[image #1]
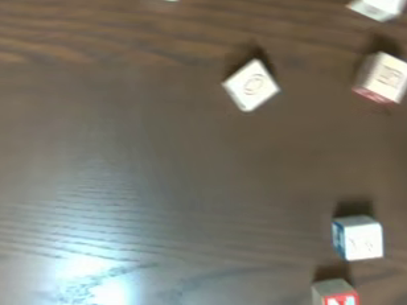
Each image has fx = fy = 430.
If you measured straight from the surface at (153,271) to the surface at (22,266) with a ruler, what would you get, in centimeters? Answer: approx. 12.7 cm
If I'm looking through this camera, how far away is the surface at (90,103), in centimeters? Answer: approx. 37.6 cm
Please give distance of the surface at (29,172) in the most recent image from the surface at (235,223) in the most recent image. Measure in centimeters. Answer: approx. 19.5 cm
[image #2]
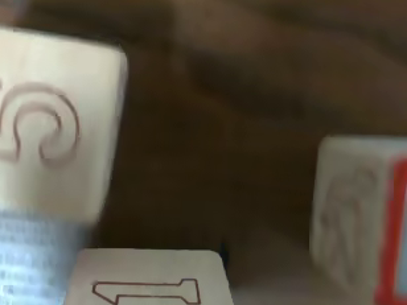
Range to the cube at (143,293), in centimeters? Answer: approx. 7.7 cm
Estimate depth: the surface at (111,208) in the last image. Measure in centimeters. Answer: approx. 10.2 cm
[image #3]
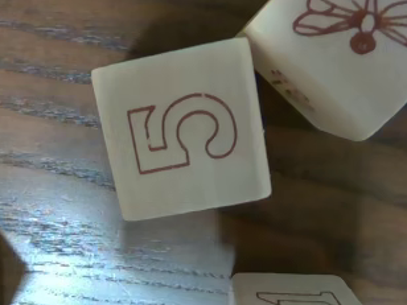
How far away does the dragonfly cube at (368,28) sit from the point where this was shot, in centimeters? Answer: approx. 8.0 cm
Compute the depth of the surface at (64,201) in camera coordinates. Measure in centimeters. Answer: approx. 11.1 cm
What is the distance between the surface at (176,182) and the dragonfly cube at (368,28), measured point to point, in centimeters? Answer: approx. 4.3 cm
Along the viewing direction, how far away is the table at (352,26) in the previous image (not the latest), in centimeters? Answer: approx. 10.5 cm
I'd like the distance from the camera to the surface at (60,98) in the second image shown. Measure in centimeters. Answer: approx. 6.8 cm
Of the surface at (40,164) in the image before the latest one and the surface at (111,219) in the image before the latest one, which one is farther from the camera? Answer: the surface at (111,219) in the image before the latest one
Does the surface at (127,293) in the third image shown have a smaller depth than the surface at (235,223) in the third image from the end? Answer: yes
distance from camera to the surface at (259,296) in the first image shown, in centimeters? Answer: approx. 40.8 cm
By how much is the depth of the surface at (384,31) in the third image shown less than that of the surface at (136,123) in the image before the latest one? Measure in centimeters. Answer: 2.1 cm
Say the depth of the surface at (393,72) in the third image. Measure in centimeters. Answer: approx. 8.1 cm
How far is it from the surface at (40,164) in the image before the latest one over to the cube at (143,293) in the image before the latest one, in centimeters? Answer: approx. 3.0 cm
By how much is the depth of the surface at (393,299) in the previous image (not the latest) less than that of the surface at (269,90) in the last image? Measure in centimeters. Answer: 2.9 cm
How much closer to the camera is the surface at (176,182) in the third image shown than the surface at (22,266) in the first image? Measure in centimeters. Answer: 30.2 cm
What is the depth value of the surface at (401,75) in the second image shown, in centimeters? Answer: approx. 10.8 cm
